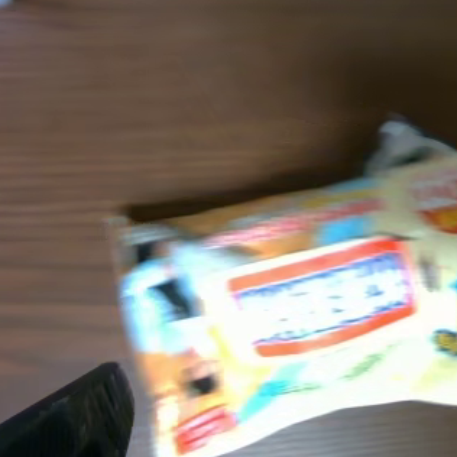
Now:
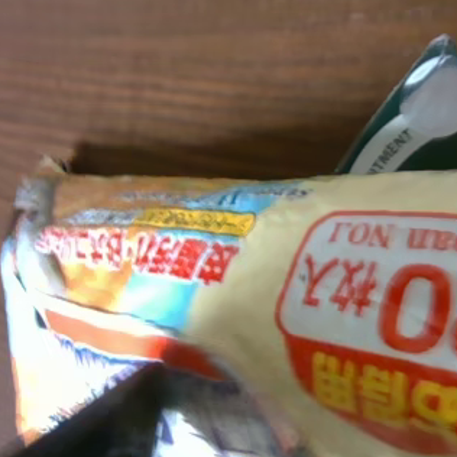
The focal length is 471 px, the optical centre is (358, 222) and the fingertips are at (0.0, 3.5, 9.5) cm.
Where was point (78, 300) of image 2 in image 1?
[279, 254]
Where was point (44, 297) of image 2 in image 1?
[230, 270]
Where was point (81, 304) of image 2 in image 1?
[284, 254]
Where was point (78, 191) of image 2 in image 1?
[201, 218]
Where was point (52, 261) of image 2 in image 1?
[232, 248]
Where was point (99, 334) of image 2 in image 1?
[316, 261]
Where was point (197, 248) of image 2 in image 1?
[355, 207]
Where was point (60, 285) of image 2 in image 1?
[250, 256]
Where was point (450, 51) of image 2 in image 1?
[406, 121]
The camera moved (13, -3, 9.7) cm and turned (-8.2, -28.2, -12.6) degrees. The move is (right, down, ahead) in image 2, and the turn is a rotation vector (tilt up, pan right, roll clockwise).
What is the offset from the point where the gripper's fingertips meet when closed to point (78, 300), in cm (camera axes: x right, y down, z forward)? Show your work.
In image 1: (279, 254)
Lens distortion: small
Corrected for the turn = (279, 254) rotated by (8.2, 28.2, 12.6) degrees = (518, 193)
Shift in x = 518 - 78 = 440 px
Pixels from centre = 518 - 358 = 160 px
Depth = (focal length * move right - pixels from centre * move ahead) / shift = (471 * 13 - 160 * 9.7) / 440 = (6123 - 1552) / 440 = 4571 / 440 = 10.4 cm
Right of the camera = (x - centre x) * depth / focal length = (78 - 358) * 10.4 / 471 = -6.2 cm
Down from the camera = (y - centre y) * depth / focal length = (300 - 222) * 10.4 / 471 = 1.7 cm
Offset = (right, down, depth) - fingertips = (-6.2, 1.7, 10.4) - (0.0, 3.5, 9.5) = (-6.2, -1.8, 0.9) cm
Is that point where the fingertips would close? no
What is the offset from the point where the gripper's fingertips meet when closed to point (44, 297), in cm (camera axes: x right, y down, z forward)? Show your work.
In image 1: (230, 270)
Lens distortion: small
Corrected for the turn = (230, 270) rotated by (8.2, 28.2, 12.6) degrees = (465, 198)
Shift in x = 465 - 44 = 421 px
Pixels from centre = 465 - 358 = 107 px
Depth = (focal length * move right - pixels from centre * move ahead) / shift = (471 * 13 - 107 * 9.7) / 421 = (6123 - 1037.9) / 421 = 5085.1 / 421 = 12.1 cm
Right of the camera ~ -8.2 cm
Down from the camera ~ 2.0 cm
Offset = (right, down, depth) - fingertips = (-8.2, 2.0, 12.1) - (0.0, 3.5, 9.5) = (-8.2, -1.5, 2.6) cm
Is that point where the fingertips would close? no
